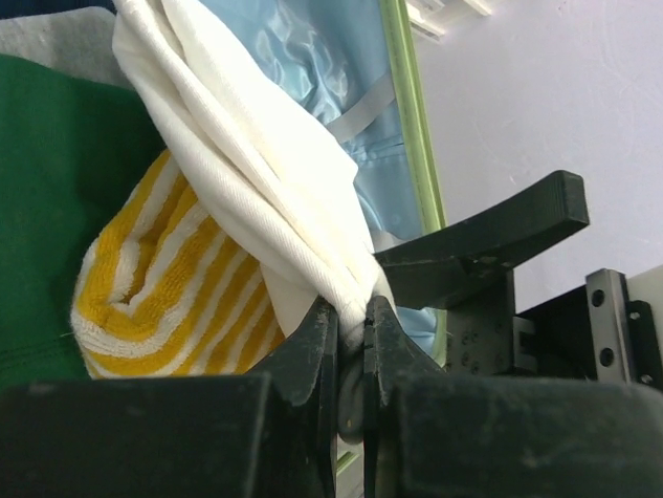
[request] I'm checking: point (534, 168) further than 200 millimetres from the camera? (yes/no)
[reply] Yes.
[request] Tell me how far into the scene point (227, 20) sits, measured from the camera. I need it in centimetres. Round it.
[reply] Somewhere near 39 centimetres.
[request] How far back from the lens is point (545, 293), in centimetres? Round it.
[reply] I'd say 57 centimetres.
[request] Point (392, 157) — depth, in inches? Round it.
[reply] Point (392, 157) sits about 16 inches away.
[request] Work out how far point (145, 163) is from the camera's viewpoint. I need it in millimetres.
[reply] Around 242 millimetres.
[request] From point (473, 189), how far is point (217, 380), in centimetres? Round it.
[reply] Best guess: 62 centimetres.
